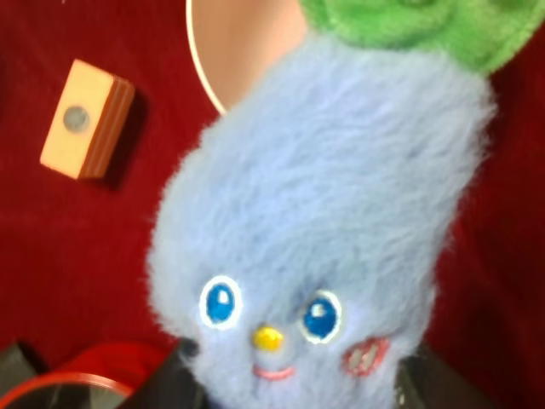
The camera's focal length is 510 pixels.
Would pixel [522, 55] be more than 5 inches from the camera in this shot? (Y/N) Y.
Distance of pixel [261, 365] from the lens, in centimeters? 8.0 centimeters or so.
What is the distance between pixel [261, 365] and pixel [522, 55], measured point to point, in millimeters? My estimate is 234 millimeters.
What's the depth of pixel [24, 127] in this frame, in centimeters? Roughly 30.8 centimeters.
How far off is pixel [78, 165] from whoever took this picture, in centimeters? Depth: 27.5 centimeters.
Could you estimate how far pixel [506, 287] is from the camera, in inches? I'd estimate 10.3 inches.
